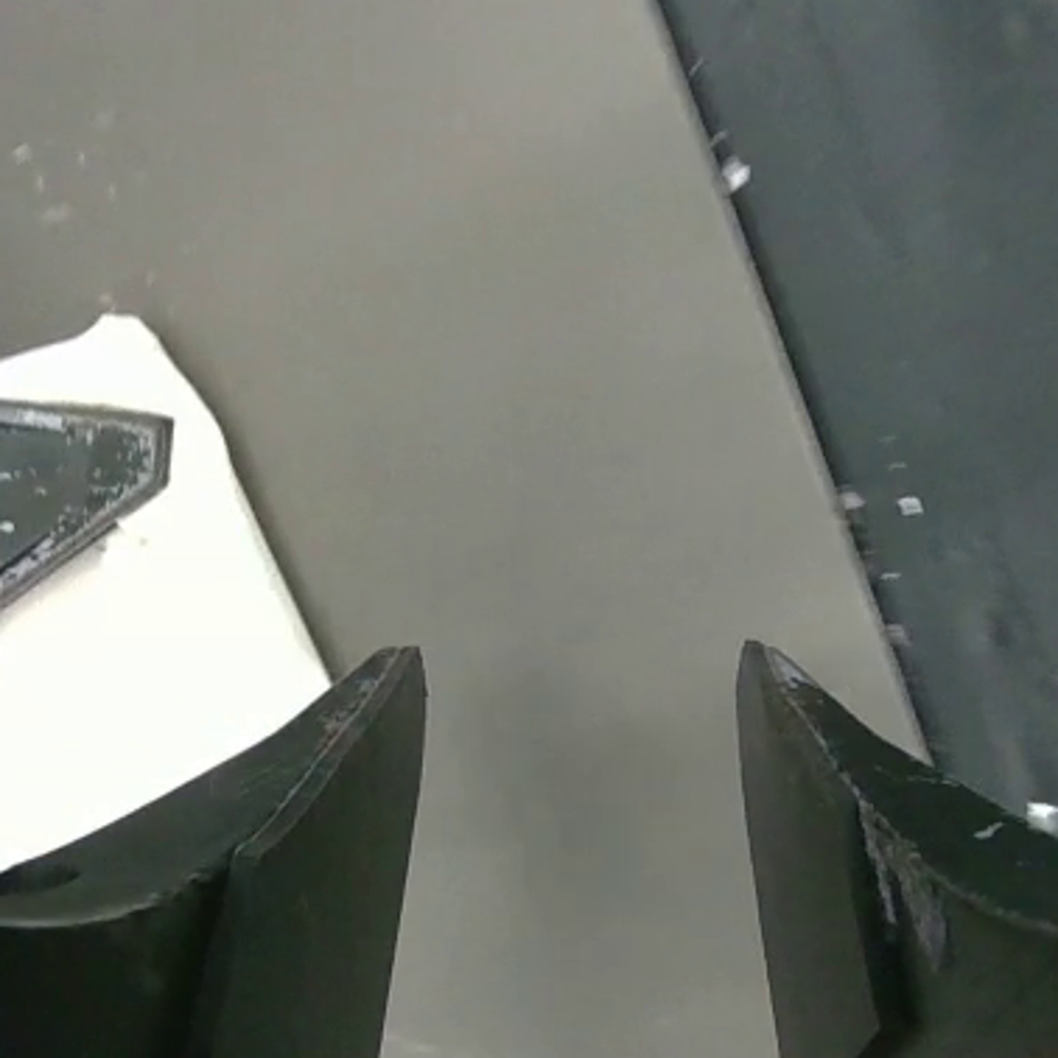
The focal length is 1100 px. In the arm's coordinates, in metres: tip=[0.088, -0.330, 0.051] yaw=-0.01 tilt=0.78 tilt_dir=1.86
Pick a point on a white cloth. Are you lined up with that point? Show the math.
White cloth: pixel (166, 653)
Spot straight below the gripper: (642, 622)
Gap right in the image ≈ -0.094 m
Gap up in the image ≈ -0.011 m
Image right, in the arm's axes = (cos(yaw), sin(yaw)) = (cos(-0.01), sin(-0.01)) = (1.000, -0.010)
Image up, in the arm's axes = (-sin(yaw), cos(yaw)) = (0.010, 1.000)
Move = gap right · image right + gap up · image up = -0.094 · (1.000, -0.010) + (-0.011) · (0.010, 1.000) = (-0.094, -0.010) m
Target = tip + move = (0.088, -0.330) + (-0.094, -0.010) = (-0.006, -0.340) m
Distance to move = √((-0.094)² + (-0.010)²) = 0.095 m
Lined up (within 0.02 m)? 0.095 ≥ 0.02, so no
